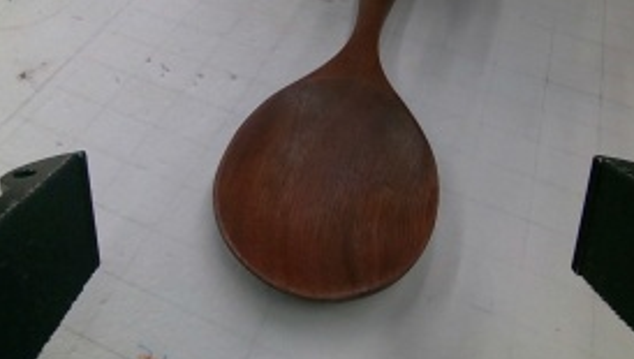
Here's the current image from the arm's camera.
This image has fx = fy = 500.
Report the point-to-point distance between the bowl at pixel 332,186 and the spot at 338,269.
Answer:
3.0 centimetres
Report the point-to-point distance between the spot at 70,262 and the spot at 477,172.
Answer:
15.4 centimetres
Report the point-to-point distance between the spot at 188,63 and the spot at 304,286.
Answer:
11.9 centimetres
